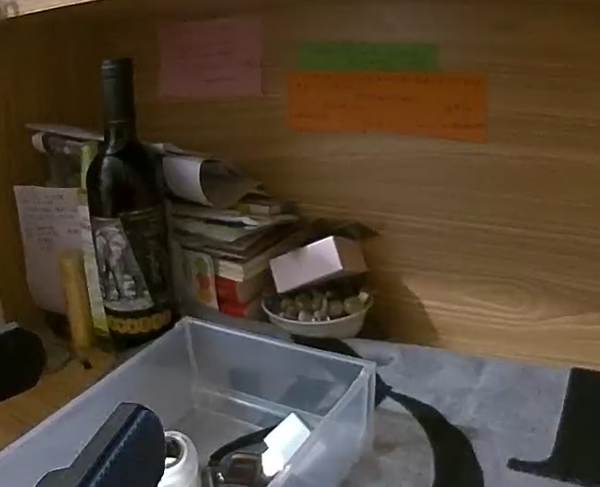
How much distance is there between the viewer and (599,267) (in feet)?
1.57

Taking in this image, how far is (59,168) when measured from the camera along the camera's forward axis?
0.61m

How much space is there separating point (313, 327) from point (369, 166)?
0.553 feet

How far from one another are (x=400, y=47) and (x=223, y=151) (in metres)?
0.23

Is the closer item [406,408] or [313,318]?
[406,408]

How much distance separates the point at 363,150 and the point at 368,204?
2.16 inches

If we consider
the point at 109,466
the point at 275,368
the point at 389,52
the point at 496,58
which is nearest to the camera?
the point at 109,466

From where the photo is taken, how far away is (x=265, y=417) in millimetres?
433

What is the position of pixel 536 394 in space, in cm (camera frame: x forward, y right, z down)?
(44.0, 19.5, 12.8)

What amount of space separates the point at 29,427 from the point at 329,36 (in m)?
0.46

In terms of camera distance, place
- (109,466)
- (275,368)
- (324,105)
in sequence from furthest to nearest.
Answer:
(324,105) > (275,368) > (109,466)

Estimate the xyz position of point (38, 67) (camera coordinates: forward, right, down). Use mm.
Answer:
(583, -304, -197)

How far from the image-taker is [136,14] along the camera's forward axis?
1.844 feet

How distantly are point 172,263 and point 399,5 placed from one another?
1.054ft

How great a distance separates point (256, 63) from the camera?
1.937 feet

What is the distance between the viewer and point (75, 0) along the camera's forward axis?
405mm

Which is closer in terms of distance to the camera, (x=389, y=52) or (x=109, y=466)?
(x=109, y=466)

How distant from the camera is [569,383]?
1.457ft

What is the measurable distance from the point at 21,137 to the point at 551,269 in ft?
1.87

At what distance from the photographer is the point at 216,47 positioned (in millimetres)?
609

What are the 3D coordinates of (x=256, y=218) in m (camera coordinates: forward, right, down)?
(0.540, -0.041, -0.024)

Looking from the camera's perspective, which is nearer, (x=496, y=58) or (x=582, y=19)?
(x=582, y=19)

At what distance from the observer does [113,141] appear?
0.48 m
